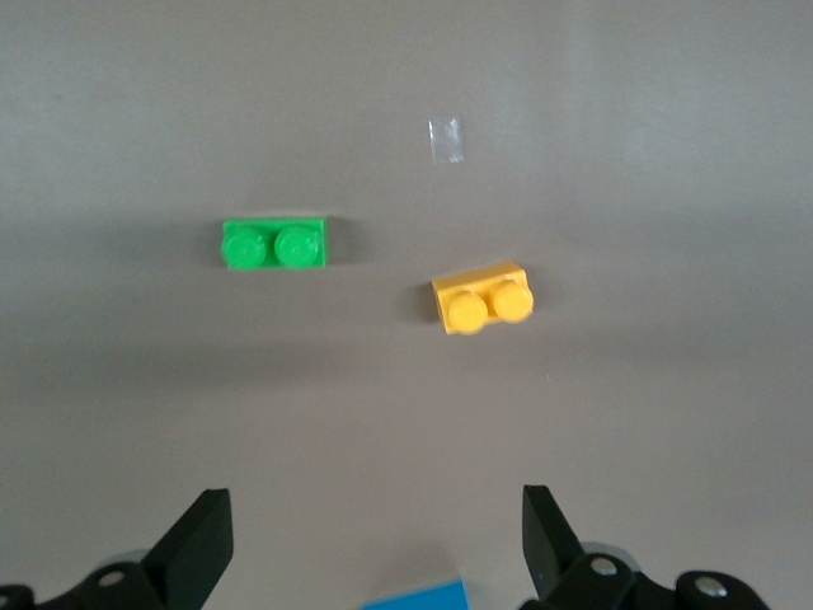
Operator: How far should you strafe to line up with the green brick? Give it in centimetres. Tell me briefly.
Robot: About 8.1 centimeters left, I think.
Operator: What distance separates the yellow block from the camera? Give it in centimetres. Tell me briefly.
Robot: It's 33.8 centimeters away.
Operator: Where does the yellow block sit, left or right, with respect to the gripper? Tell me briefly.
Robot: right
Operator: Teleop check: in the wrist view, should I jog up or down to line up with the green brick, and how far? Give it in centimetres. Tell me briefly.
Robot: 9.2 centimeters up.
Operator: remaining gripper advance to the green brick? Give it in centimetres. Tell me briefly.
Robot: Around 14.8 centimeters to go.
